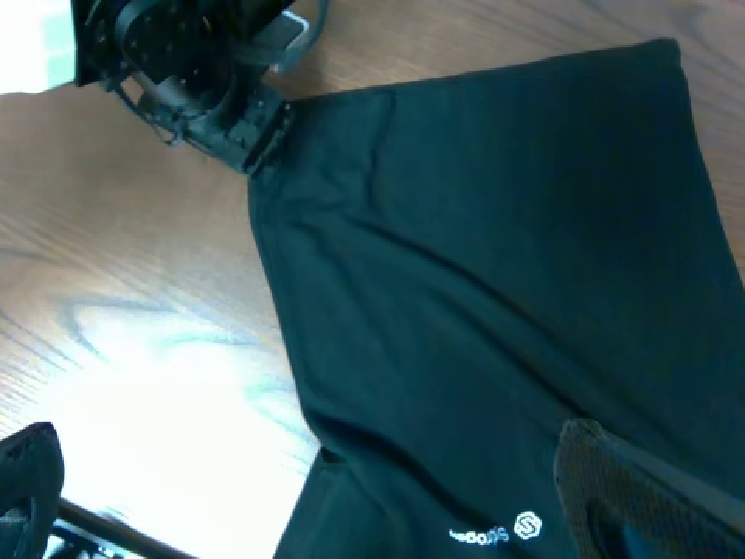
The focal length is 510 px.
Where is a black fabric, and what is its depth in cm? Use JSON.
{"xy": [506, 288], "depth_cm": 46.7}
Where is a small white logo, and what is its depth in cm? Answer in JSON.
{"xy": [528, 527], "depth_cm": 44.1}
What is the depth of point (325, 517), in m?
0.452
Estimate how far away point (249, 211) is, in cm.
48.1
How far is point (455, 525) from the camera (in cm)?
44.4
